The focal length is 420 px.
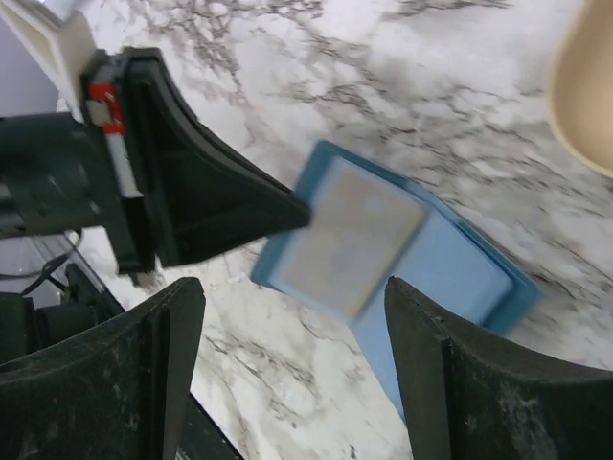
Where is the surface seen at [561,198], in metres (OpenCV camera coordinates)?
(0.122, -0.015, 0.198)

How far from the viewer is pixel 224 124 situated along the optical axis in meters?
0.353

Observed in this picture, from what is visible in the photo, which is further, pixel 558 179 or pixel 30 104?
pixel 30 104

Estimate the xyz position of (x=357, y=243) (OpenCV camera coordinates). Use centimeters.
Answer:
(3.0, 0.8, 24.4)

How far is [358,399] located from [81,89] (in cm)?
23.8

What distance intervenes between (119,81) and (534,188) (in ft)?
0.635

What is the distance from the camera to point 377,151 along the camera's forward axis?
0.260 m

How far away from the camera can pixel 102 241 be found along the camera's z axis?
50.9 cm

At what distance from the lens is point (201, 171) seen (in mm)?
200

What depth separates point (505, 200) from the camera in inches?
8.43

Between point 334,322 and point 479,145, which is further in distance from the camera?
point 334,322

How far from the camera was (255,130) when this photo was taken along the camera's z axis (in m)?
0.329

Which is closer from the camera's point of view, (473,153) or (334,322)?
(473,153)

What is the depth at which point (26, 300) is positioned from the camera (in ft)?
1.464

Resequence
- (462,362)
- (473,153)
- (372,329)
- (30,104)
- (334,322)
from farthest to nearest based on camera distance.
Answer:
1. (30,104)
2. (334,322)
3. (372,329)
4. (473,153)
5. (462,362)

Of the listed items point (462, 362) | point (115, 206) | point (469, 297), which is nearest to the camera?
point (462, 362)

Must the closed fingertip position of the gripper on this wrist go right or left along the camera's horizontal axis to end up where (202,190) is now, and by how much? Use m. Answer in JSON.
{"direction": "left", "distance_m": 0.047}

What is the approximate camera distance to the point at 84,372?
7.1 cm

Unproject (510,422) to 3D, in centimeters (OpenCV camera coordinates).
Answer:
(2.8, 2.6, 5.6)

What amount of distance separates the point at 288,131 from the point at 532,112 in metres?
0.162

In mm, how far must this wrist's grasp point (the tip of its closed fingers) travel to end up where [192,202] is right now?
86

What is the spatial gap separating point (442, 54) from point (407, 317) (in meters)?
0.177

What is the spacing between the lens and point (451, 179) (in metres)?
0.231

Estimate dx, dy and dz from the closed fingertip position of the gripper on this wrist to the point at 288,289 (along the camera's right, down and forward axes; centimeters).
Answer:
(-0.6, 1.8, 11.4)

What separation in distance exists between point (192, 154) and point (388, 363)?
158 millimetres

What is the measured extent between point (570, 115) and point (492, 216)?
0.197 feet

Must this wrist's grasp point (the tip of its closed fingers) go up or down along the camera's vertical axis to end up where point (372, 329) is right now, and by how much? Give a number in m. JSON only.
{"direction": "down", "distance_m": 0.040}
